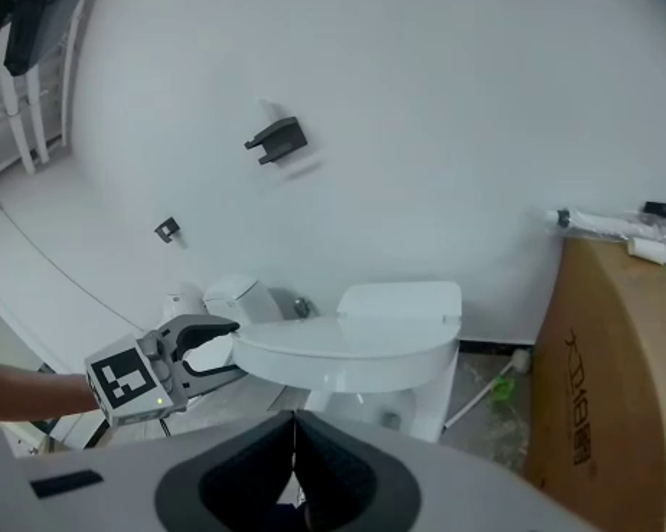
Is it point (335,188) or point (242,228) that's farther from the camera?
point (242,228)
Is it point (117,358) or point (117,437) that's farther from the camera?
point (117,437)
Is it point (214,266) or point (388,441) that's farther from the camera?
point (214,266)
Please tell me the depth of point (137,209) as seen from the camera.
138.1 cm
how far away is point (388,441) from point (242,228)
115.2 cm
